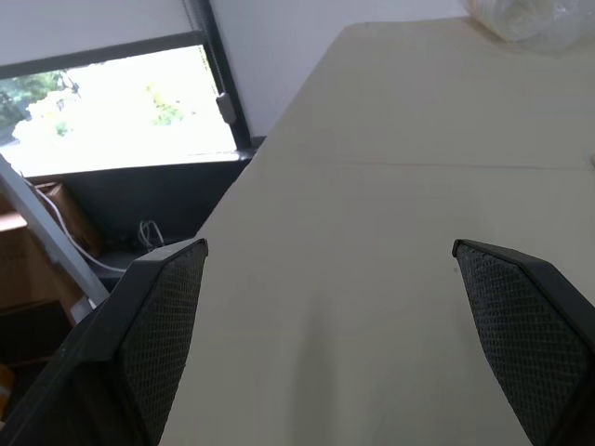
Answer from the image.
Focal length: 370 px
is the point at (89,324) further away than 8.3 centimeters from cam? No
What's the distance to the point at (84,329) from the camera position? 6.1 centimeters
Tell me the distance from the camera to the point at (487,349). 8.7 centimeters
